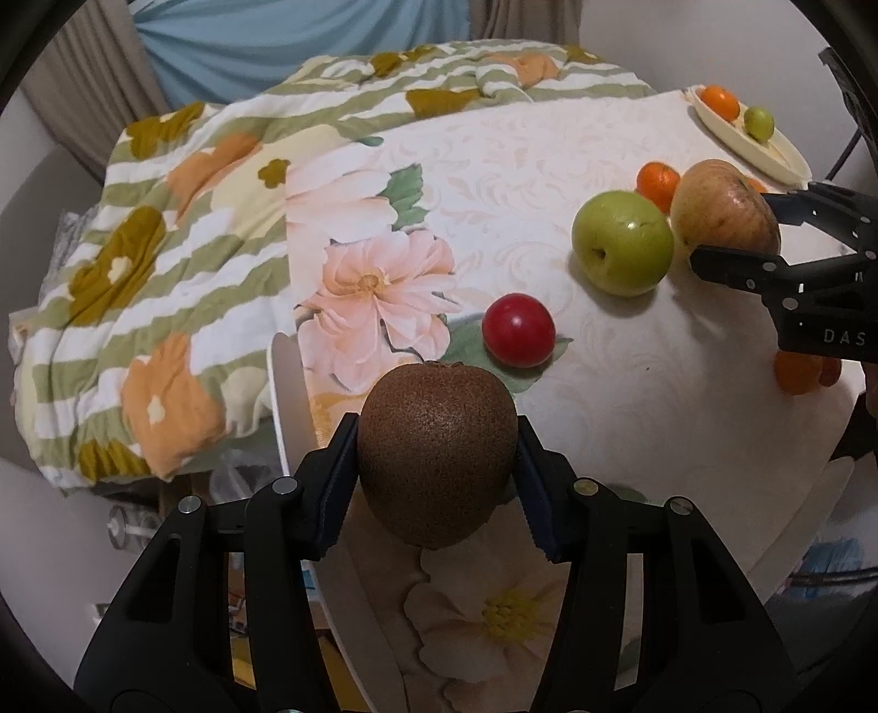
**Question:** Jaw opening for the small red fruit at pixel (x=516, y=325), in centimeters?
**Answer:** 3.1

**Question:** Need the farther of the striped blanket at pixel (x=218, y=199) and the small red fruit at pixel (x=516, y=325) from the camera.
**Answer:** striped blanket

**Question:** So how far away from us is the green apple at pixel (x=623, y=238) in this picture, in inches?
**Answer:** 5.0

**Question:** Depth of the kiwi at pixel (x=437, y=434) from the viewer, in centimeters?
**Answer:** 8.9

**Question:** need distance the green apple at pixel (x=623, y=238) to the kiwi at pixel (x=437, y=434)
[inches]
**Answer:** 4.5

